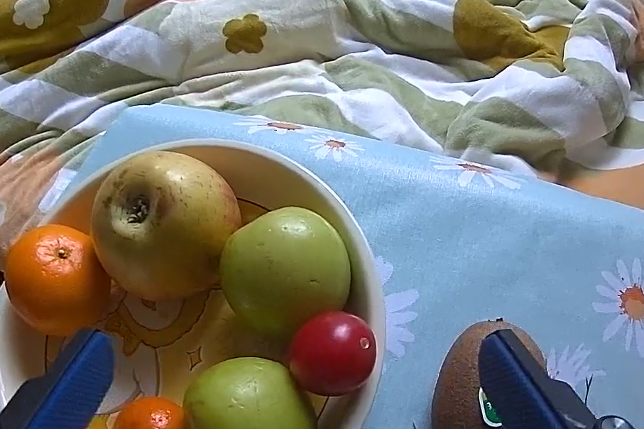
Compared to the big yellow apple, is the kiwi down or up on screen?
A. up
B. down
B

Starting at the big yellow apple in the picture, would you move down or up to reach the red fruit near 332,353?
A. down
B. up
A

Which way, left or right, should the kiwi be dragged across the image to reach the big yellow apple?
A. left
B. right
A

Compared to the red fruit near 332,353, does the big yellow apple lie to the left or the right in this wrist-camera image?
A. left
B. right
A

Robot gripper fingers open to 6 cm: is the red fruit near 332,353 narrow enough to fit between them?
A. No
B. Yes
B

